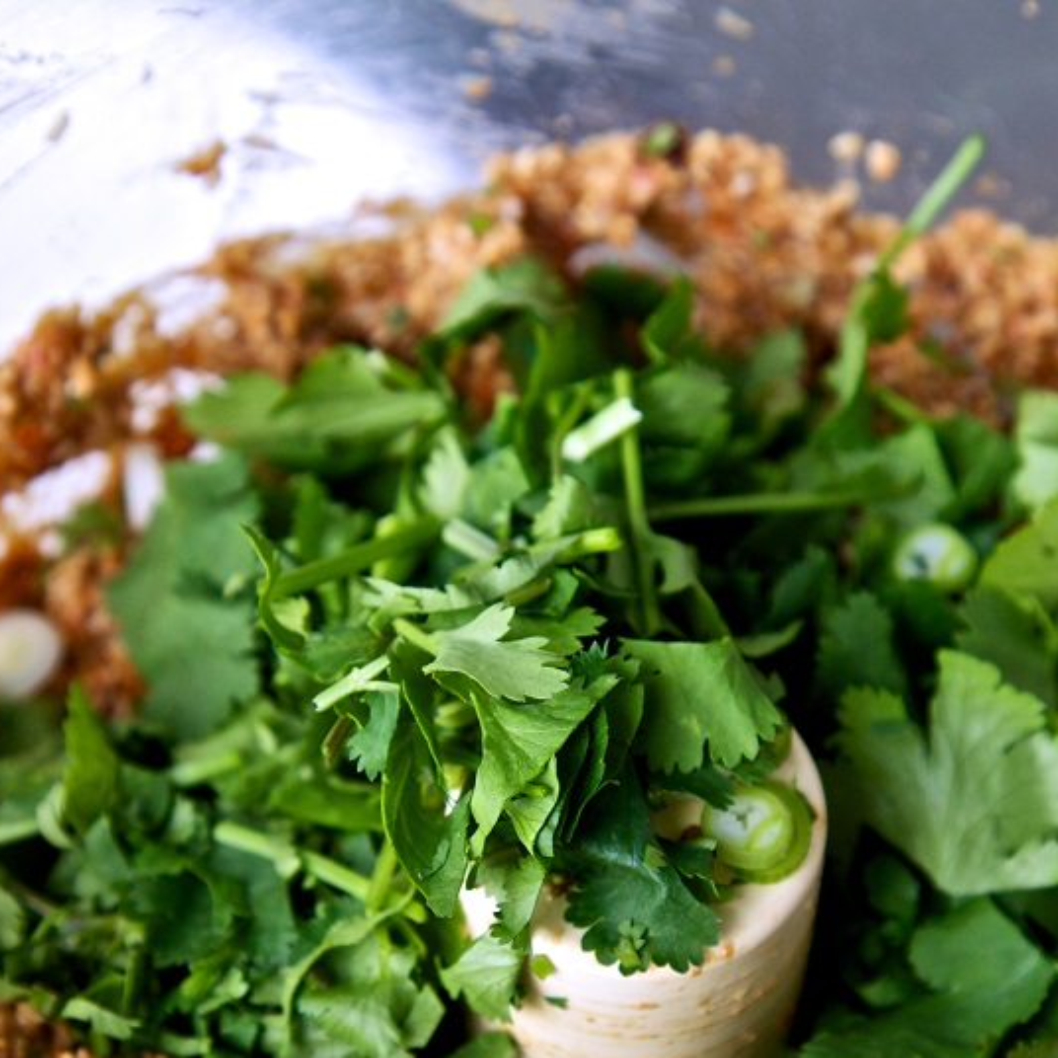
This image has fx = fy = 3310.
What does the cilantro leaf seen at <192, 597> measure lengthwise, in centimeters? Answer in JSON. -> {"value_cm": 2.8}
